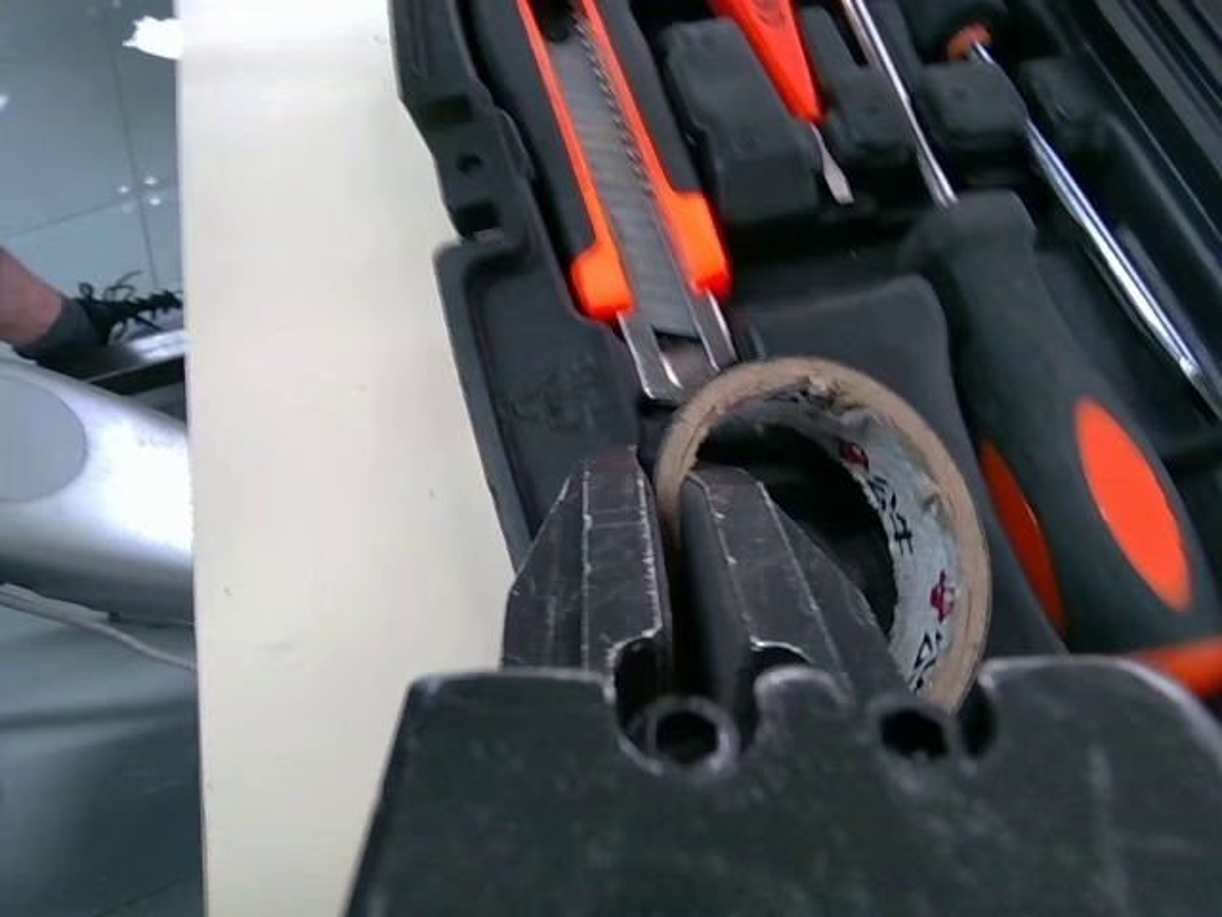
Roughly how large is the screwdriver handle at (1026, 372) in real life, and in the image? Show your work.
Real size ≈ 8.0 cm
Endpoints: (948, 206), (1155, 645)
Apparent size = √((1155 - 948)² + (645 - 206)²) = 485 px
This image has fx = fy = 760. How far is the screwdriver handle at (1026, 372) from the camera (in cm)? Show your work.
Distance = focal length · real size / apparent size = 760 · 8.0 / 485 = 12.5 cm
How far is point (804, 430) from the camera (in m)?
0.12
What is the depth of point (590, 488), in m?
0.10
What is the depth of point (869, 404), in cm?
10.6
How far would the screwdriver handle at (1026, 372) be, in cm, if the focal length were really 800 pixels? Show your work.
Distance = focal length · real size / apparent size = 800 · 8.0 / 485 = 13.2 cm
